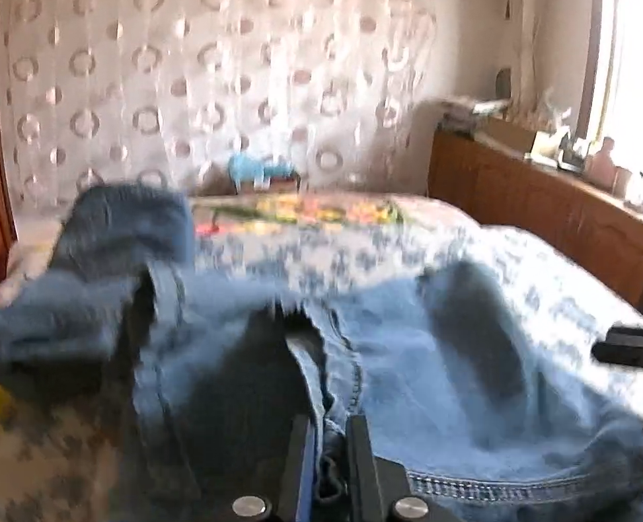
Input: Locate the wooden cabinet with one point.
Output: (572, 216)
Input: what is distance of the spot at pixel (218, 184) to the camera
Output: 2.04 m
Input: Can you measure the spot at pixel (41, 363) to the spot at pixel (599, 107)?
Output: 2.26 m
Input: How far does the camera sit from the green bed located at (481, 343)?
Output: not in this picture
